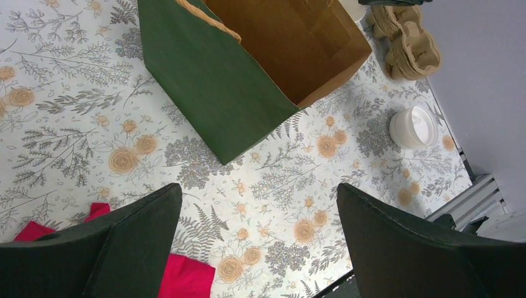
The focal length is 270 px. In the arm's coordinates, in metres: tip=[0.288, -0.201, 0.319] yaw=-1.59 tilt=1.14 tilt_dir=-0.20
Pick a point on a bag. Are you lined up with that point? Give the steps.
Bag: at (238, 86)
Going straight down, the gripper lands at: (193, 204)
Error right in the picture: about 0.008 m
Error up in the picture: about 0.102 m
Picture right, in the arm's axes = (cos(yaw), sin(yaw)) = (cos(-1.59), sin(-1.59)) = (-0.019, -1.000)
Picture up, in the arm's axes = (-sin(yaw), cos(yaw)) = (1.000, -0.019)
Move = error right * picture right + error up * picture up = 0.008 * (-0.019, -1.000) + 0.102 * (1.000, -0.019) = (0.102, -0.010) m
New position = tip + move = (0.288, -0.201) + (0.102, -0.010) = (0.390, -0.211) m
Length of the move = sqrt(0.102^2 + (-0.010)^2) = 0.102 m
Lined up (within 0.02 m)? 0.102 >= 0.02, so no
